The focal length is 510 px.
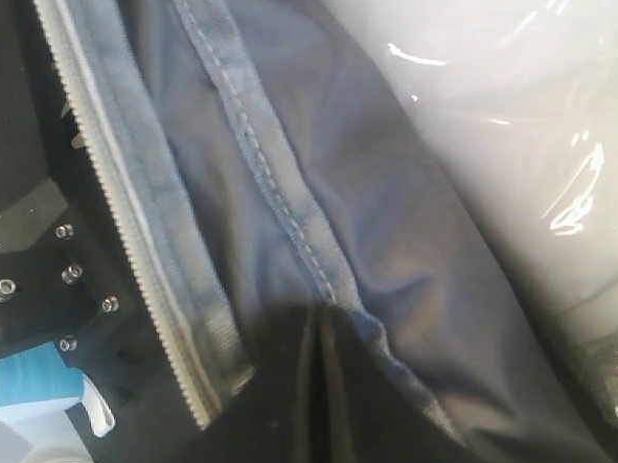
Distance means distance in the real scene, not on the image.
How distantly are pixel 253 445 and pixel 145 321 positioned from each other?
11.04 inches

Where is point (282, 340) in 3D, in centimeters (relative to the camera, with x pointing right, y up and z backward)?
(-0.5, -2.1, -10.0)

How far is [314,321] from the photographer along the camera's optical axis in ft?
0.355

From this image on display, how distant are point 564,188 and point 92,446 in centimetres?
46.4

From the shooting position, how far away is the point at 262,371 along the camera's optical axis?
0.089 metres

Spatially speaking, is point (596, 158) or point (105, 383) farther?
point (105, 383)

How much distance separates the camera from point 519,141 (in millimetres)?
179

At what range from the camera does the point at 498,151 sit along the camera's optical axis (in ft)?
0.595

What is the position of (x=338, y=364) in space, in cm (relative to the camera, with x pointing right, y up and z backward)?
(0.5, -2.3, -9.1)

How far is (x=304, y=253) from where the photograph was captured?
0.380 feet

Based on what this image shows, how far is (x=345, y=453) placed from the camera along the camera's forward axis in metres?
0.066

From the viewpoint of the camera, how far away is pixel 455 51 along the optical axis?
17.9cm

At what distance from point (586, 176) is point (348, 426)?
0.459 feet

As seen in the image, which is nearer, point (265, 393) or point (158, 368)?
point (265, 393)

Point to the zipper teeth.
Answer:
(110,195)

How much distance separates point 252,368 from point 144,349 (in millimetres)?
303

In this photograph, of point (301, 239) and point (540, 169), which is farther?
point (540, 169)

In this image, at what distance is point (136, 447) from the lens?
457 millimetres
